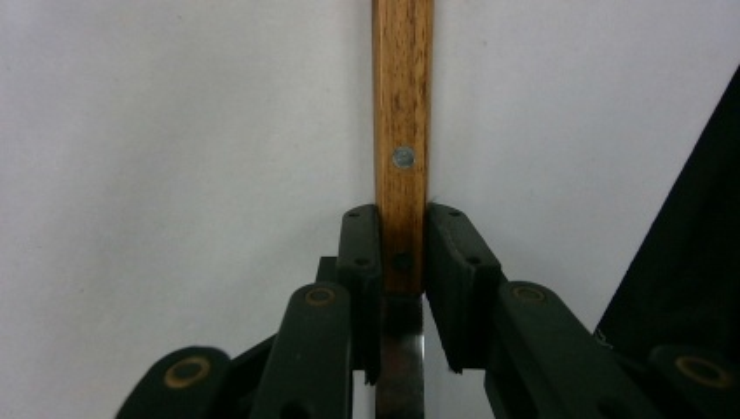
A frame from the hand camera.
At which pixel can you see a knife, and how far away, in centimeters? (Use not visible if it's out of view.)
402,114, 8.3 centimeters
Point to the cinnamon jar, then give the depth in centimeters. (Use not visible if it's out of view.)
not visible
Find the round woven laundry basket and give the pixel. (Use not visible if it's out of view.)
not visible
